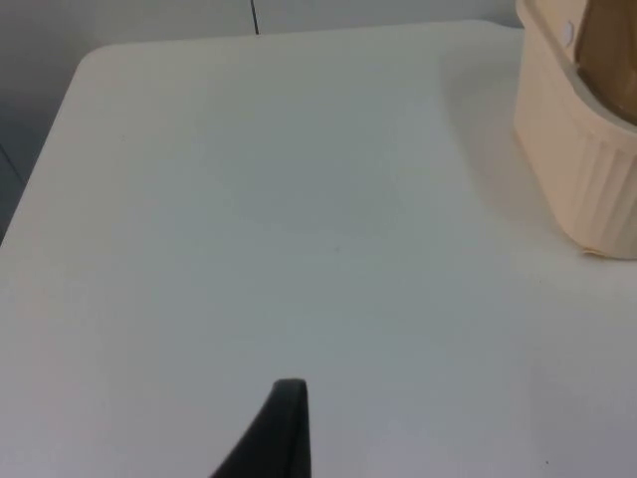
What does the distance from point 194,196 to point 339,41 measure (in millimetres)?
299

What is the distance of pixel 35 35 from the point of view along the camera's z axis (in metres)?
0.760

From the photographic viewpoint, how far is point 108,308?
1.614 ft

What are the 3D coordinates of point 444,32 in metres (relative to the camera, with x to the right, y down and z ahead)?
(0.147, -0.262, 0.739)

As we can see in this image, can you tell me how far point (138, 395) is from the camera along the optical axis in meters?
0.437

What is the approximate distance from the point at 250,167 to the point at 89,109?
8.54 inches

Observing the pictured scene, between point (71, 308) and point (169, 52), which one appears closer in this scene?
point (71, 308)

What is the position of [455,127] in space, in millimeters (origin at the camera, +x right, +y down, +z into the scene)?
(134, -123, 617)

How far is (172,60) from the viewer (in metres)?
0.736

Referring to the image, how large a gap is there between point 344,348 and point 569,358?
160 millimetres

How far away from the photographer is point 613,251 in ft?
1.596

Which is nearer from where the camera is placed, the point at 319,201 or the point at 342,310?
the point at 342,310

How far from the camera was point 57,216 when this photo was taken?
56.7cm

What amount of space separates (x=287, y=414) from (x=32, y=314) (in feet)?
1.486

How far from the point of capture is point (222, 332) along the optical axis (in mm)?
469

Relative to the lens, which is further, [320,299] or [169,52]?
[169,52]

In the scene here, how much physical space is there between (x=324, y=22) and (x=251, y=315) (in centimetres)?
43.6

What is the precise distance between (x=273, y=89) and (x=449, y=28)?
23.5 cm

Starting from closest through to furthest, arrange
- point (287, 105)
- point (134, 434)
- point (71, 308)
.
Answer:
point (134, 434) → point (71, 308) → point (287, 105)

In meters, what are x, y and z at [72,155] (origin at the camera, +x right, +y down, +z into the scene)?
(-0.254, -0.096, 0.626)

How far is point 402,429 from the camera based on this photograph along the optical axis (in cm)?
40.8

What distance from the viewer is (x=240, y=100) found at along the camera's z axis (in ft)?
2.210

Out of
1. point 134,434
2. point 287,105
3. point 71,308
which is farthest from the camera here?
point 287,105
